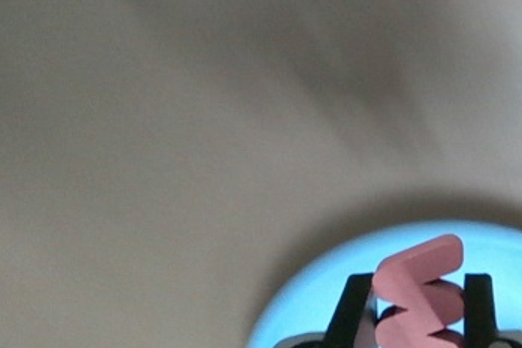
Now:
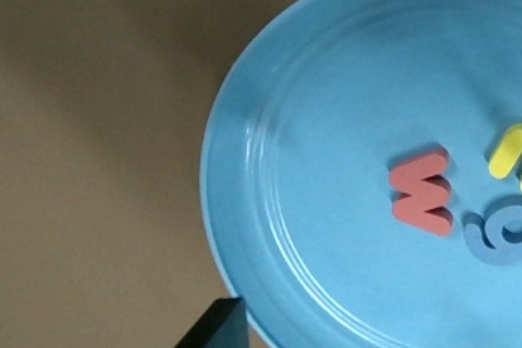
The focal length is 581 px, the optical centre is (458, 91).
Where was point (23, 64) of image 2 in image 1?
[69, 245]
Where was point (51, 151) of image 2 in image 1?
[82, 322]
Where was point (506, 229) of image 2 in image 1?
out of view
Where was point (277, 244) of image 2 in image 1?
out of view
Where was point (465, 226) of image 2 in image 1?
out of view
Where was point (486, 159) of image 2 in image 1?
out of view
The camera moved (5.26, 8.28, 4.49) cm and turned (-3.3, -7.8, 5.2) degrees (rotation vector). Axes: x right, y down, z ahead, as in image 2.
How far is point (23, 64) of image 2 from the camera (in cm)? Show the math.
Match in image 1: (69, 245)
Lens distortion: too large to triangulate
Depth ≈ 25.1 cm
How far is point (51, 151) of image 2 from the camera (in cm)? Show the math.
Match in image 1: (82, 322)
Lens distortion: small
Without the rotation = (82, 322) rotated by (3.3, 7.8, -5.2) degrees = (210, 296)
Shift in x = 210 − 51 = 159 px
Pixels from centre = 210 − 458 = -248 px
Depth = (focal length × move right − pixels from centre × move ahead) / shift = (581 × 5.26 − (-248) × 4.49) / 159 = (3056.06 − (-1113.52)) / 159 = 4169.58 / 159 = 26.2 cm
